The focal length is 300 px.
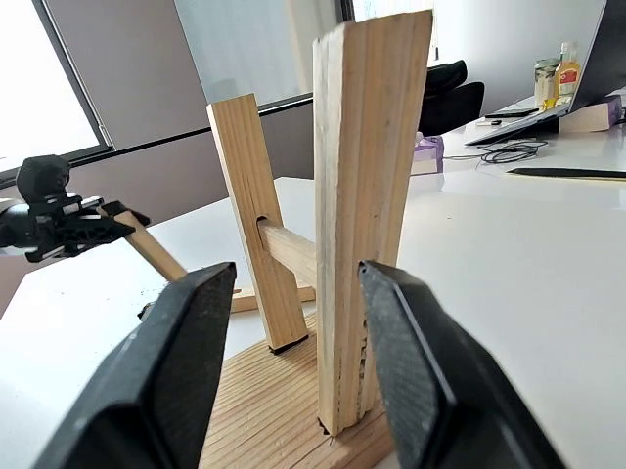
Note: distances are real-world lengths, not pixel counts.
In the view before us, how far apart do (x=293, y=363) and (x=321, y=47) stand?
8.81 inches

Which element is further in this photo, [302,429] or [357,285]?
[302,429]

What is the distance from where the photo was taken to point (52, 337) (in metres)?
0.418

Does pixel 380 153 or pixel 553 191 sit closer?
pixel 380 153

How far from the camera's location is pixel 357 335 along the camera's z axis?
5.84 inches

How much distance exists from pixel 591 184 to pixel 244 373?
0.565 m

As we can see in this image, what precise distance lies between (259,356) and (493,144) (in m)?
0.805

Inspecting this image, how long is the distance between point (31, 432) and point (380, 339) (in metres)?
0.367

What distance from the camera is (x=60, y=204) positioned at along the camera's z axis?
288 millimetres

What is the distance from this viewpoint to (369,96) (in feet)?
0.312

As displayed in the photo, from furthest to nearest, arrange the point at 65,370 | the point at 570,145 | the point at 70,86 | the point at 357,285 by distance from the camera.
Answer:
the point at 70,86, the point at 570,145, the point at 65,370, the point at 357,285

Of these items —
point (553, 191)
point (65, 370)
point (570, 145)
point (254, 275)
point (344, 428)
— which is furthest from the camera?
point (570, 145)

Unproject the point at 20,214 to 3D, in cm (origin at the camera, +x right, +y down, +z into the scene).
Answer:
(-27.8, -3.6, 28.6)

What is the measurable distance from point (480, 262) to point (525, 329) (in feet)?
0.364

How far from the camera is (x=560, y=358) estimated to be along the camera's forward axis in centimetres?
21.7

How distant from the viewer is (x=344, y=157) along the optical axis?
102 mm

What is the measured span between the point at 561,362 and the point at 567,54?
108.1 cm

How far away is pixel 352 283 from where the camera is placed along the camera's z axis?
0.429 feet

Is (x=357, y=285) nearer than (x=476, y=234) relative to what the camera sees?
Yes

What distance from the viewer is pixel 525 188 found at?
1.611ft

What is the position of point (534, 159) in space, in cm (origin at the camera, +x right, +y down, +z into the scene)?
(45.9, -18.5, 59.6)

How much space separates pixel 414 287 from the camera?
0.241 ft

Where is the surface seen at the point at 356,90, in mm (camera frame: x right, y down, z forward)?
(16, -50, 93)
